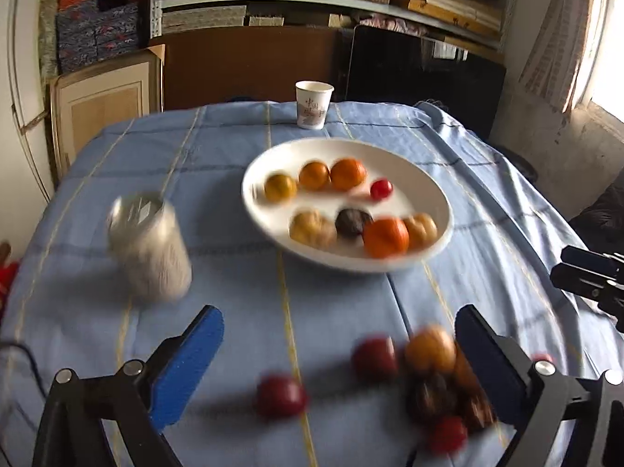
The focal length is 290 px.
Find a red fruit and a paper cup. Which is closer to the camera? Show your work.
Red fruit: at (281, 397), depth ~ 16.2 cm
Paper cup: at (313, 105), depth ~ 49.6 cm
Depths: 16.2 < 49.6
Answer: red fruit
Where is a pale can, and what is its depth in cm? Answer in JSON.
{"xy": [151, 249], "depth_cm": 18.3}
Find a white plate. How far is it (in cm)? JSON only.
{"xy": [412, 175], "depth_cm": 40.8}
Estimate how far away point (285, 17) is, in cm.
108.6
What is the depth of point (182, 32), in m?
0.89
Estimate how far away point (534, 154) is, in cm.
135.9
